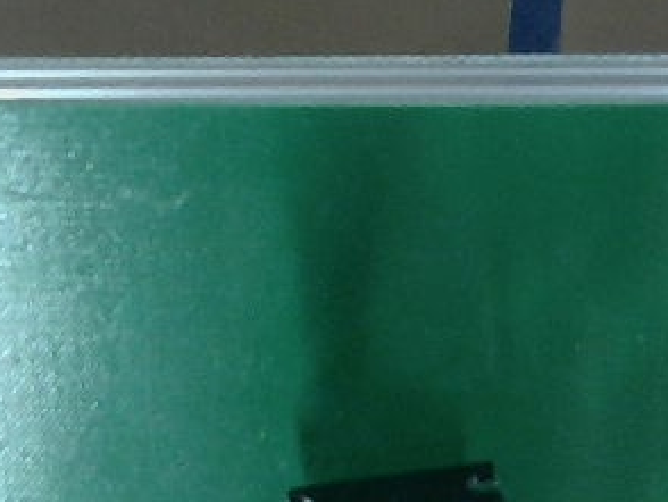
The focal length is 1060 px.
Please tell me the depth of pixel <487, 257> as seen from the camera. approx. 0.154 m
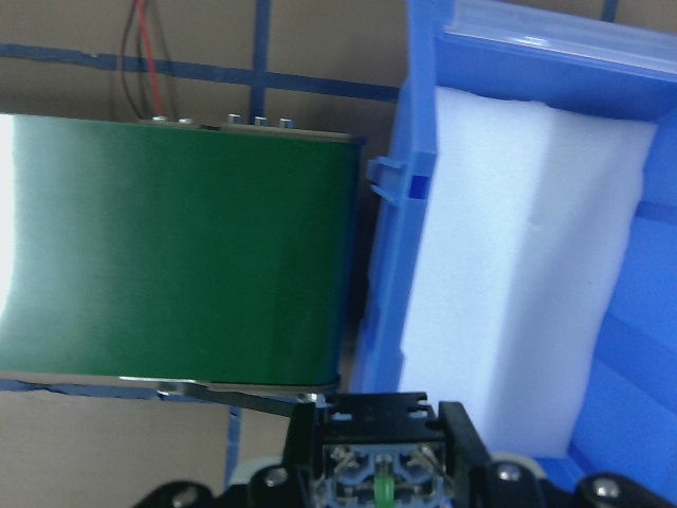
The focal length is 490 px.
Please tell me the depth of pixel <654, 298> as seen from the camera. approx. 0.319 m
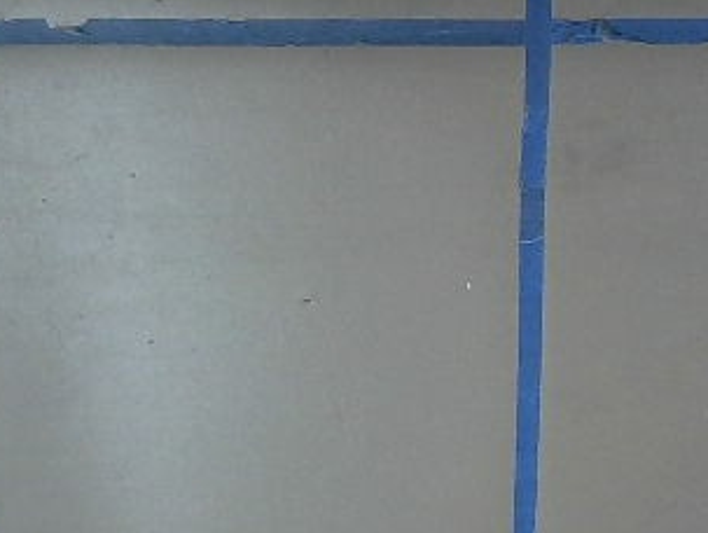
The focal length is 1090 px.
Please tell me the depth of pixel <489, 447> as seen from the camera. approx. 0.468 m
